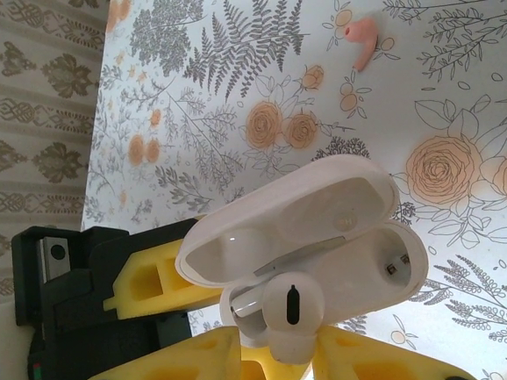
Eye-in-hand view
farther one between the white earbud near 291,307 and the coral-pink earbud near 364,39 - the coral-pink earbud
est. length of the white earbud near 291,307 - 0.9 inches
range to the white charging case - 3.6 inches
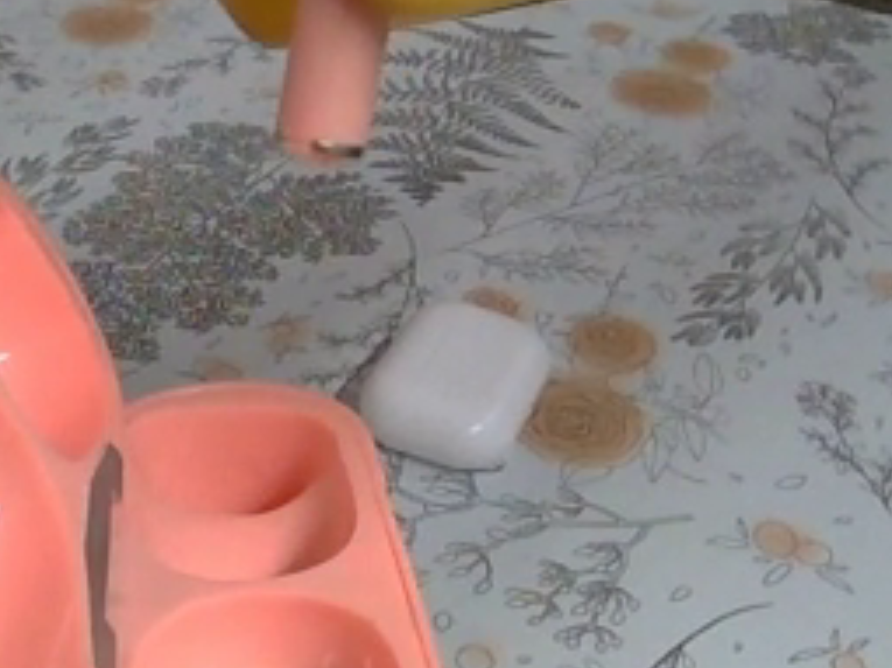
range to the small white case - 15.0 inches
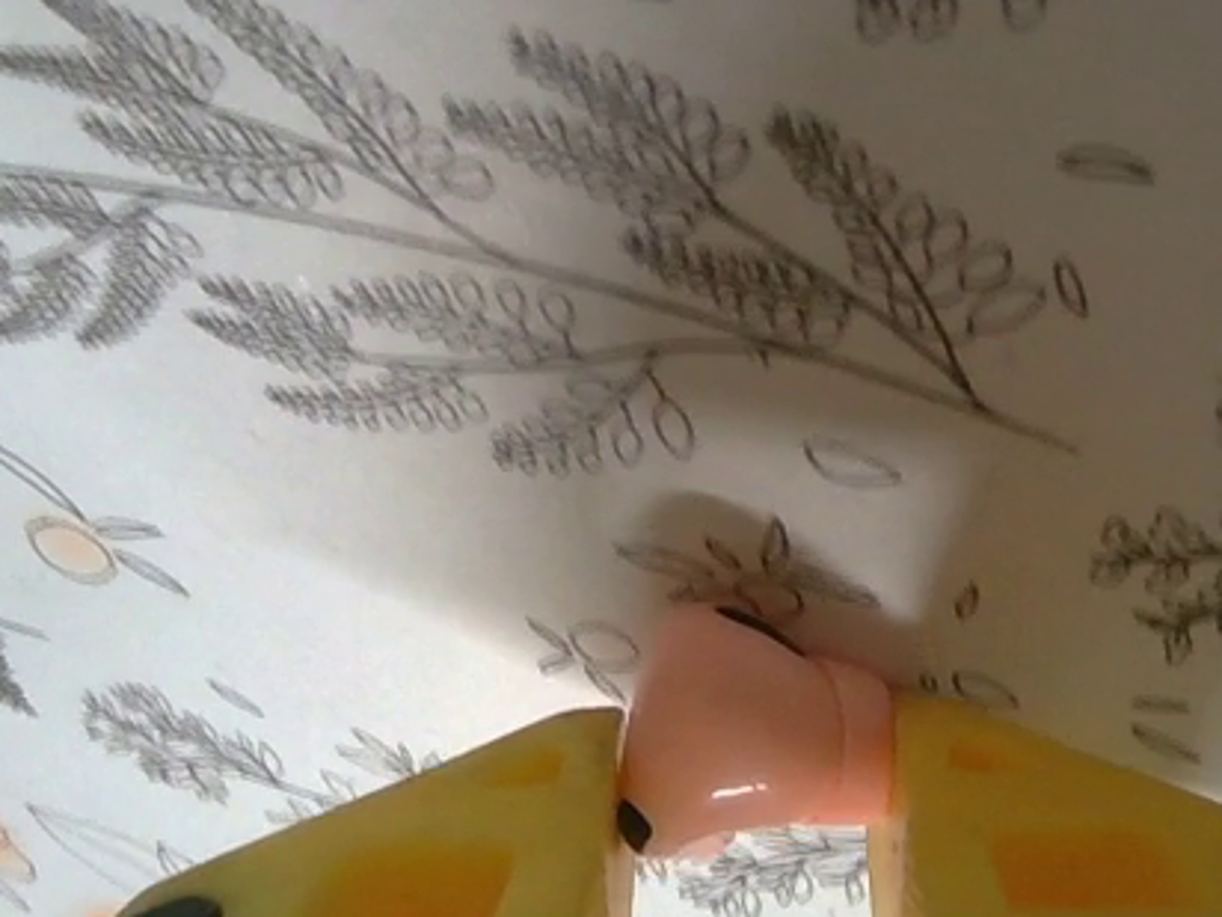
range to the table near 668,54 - 2.6 inches
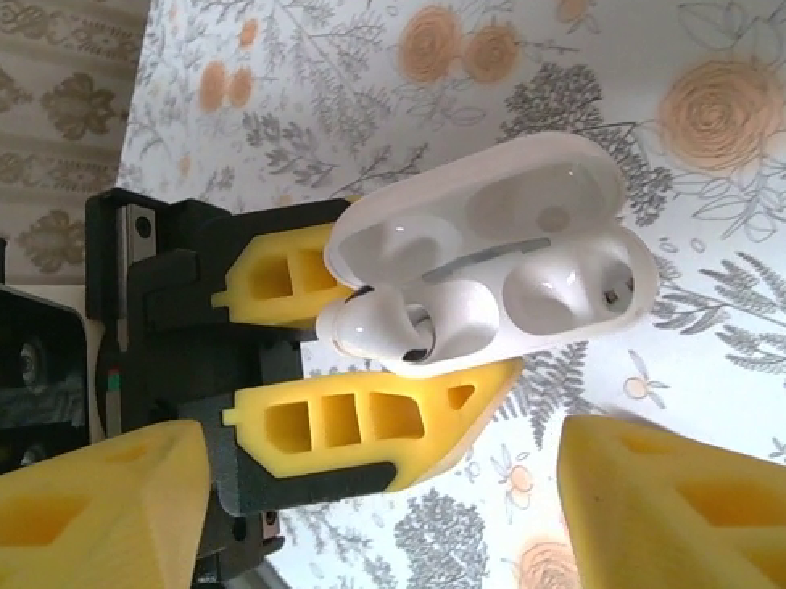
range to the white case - 4.8 inches
